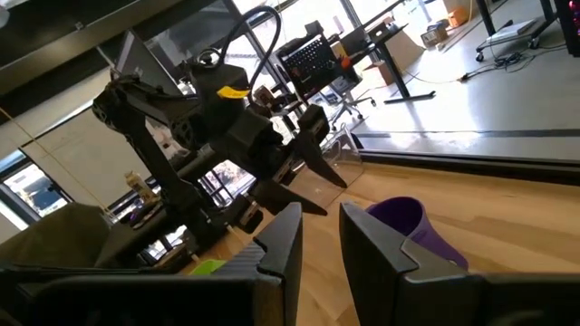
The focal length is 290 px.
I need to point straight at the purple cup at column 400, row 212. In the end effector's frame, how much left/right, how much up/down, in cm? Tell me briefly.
You'd move 12.2 centimetres to the right and 13.5 centimetres down.
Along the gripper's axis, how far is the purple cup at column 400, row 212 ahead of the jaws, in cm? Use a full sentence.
The purple cup at column 400, row 212 lies ahead of the gripper tips, along the gripper axis, by 23.4 centimetres.
